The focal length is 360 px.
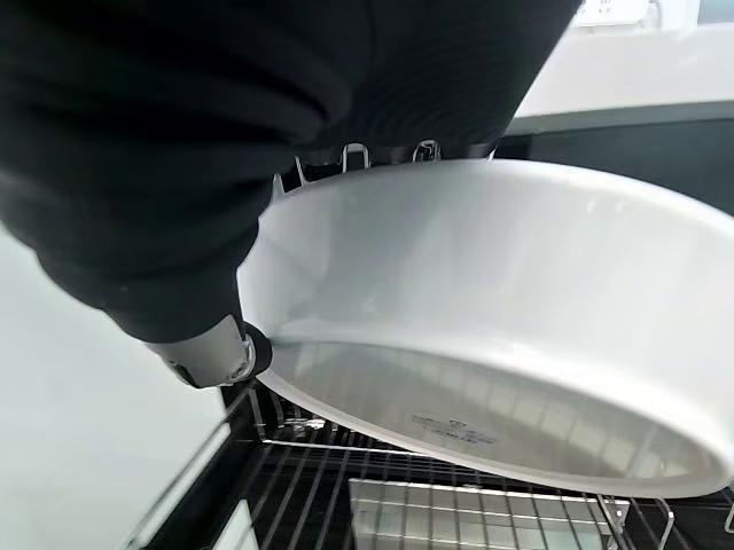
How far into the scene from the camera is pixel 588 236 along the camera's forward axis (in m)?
0.078

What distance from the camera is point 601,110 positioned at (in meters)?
0.228

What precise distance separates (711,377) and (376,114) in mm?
94

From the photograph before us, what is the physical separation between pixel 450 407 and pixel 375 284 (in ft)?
0.541

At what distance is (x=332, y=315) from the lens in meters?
0.106

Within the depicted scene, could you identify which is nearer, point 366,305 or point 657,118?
point 366,305

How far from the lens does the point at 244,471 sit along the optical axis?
0.392 m

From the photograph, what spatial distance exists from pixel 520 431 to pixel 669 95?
224 mm

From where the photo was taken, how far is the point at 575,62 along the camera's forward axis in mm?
214

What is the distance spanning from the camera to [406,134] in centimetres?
8.1

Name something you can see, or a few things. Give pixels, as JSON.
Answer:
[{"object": "white dish", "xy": [493, 331]}]

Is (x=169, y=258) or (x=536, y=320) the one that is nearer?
(x=169, y=258)

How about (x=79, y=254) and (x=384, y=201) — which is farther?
(x=384, y=201)

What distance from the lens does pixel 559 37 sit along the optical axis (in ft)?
0.205

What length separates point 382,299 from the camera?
9.8cm

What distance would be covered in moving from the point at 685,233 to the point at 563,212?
24 mm

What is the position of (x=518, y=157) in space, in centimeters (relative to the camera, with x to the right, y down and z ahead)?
(11.5, -9.4, 24.8)

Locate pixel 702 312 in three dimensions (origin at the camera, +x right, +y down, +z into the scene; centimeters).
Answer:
(7.6, 0.4, 7.7)
